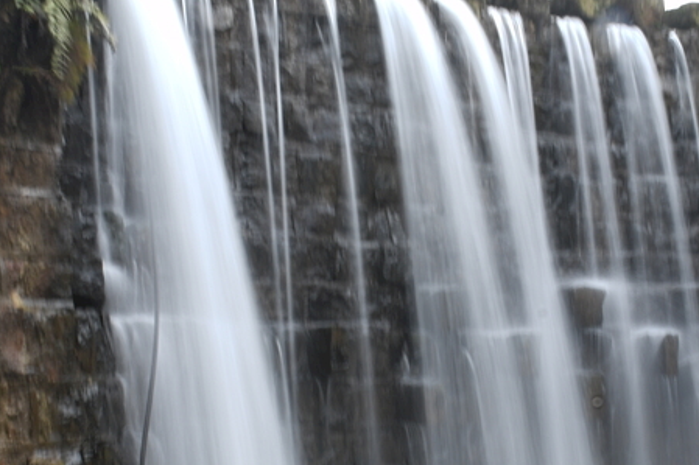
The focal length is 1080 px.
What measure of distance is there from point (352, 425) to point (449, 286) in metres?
1.74

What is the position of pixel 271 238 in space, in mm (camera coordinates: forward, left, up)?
(9850, 699, -60)

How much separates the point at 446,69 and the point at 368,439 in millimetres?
3943

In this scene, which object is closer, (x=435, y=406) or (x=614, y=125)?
(x=435, y=406)

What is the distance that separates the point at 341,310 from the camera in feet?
33.1

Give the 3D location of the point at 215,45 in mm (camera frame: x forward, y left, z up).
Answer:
(9899, 1199, 1680)

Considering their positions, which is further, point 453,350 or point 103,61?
point 453,350

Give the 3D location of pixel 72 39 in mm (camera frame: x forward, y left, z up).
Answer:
(7095, 1773, 1235)

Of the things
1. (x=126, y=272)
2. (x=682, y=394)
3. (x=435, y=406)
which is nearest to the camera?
(x=126, y=272)

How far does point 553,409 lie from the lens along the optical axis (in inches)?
440

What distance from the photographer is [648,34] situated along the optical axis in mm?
13518

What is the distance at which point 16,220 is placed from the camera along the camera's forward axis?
6736mm

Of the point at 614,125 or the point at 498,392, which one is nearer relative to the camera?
the point at 498,392

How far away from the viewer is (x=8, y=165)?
22.3ft

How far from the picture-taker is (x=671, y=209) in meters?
13.1

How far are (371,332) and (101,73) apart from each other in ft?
11.2

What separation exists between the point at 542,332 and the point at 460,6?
3609 millimetres

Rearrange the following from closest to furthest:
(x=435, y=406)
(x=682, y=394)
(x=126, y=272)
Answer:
(x=126, y=272) < (x=435, y=406) < (x=682, y=394)

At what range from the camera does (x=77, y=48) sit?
7135mm

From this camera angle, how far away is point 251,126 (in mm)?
9979

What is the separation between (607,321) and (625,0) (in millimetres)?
4192

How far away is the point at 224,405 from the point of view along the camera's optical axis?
8.55 meters

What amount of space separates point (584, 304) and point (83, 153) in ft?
18.9
